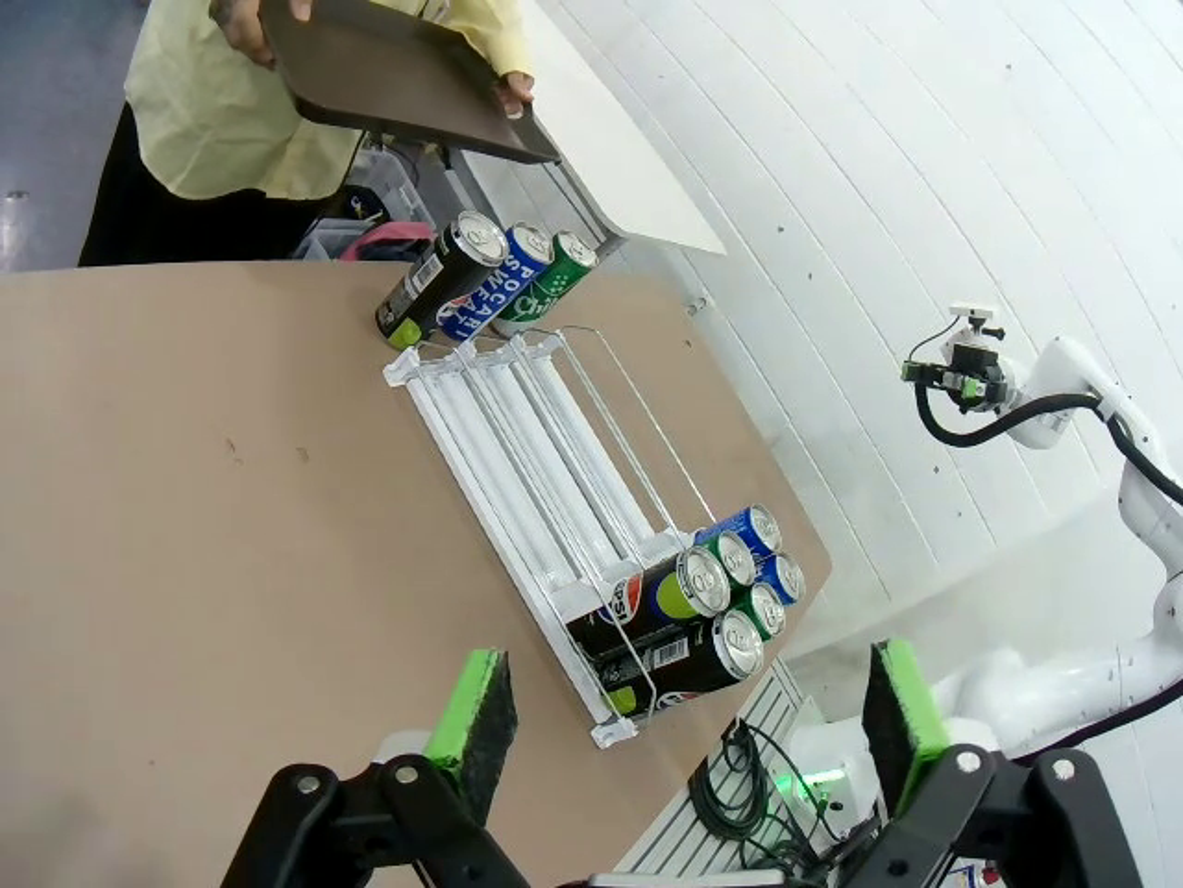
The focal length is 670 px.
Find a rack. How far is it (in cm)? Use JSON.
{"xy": [564, 522], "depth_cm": 63.2}
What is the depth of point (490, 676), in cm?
12.4
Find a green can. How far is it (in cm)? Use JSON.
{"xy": [577, 258], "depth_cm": 64.8}
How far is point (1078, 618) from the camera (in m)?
1.560
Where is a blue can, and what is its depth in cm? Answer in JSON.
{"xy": [463, 319], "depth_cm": 60.7}
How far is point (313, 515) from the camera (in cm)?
45.3
